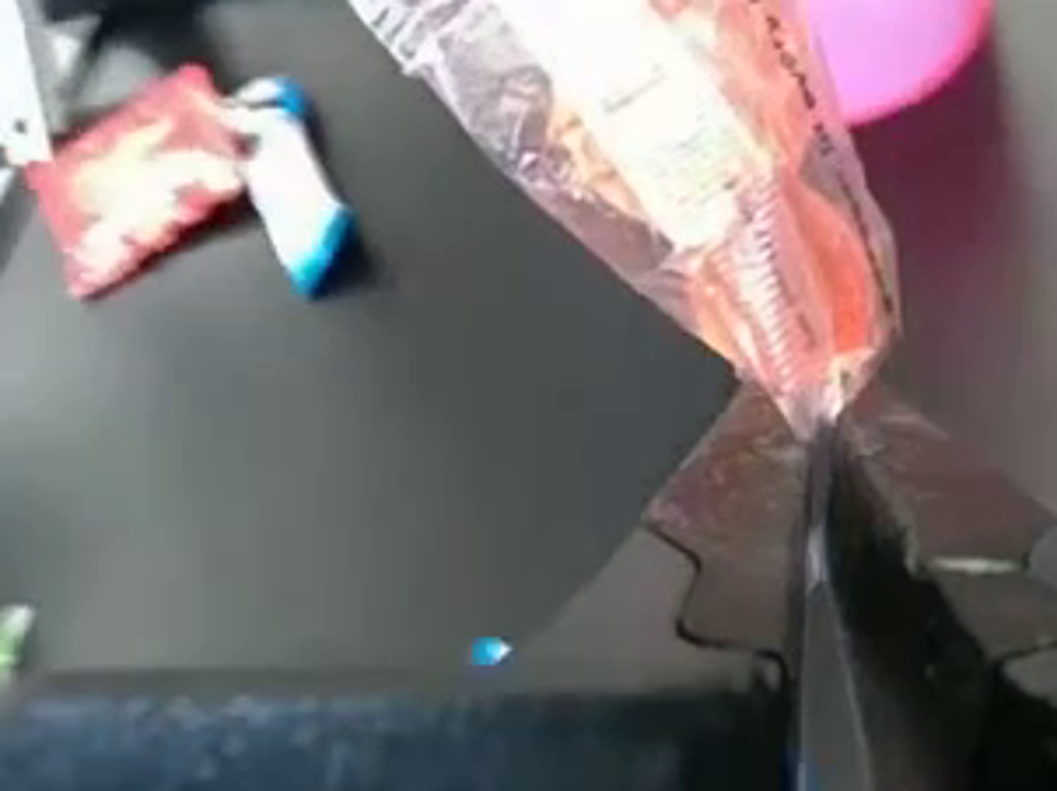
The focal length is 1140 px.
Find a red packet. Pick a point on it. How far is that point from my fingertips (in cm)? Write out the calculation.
Where the fingertips would meet: at (799, 446), depth ≈ 10.9 cm
Red packet: at (141, 176), depth ≈ 46.6 cm
Ahead = object depth - fingertip depth = 46.6 - 10.9 = 35.7 cm
Right of the fingertips ≈ -23.6 cm
Down from the fingertips ≈ -5.0 cm
Straight-line distance = √(ahead² + right² + down²) = √(35.7² + (-23.6)² + (-5.0)²) = 43.1 cm
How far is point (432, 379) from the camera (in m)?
0.37
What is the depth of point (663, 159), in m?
0.10
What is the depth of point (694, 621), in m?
0.06
